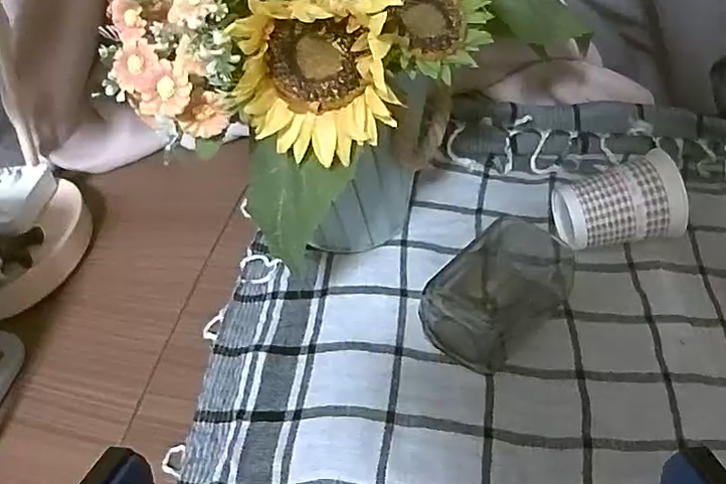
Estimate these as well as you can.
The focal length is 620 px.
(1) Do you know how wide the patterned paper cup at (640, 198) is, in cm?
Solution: 6 centimetres
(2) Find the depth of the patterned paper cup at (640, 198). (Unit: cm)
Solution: 43 centimetres
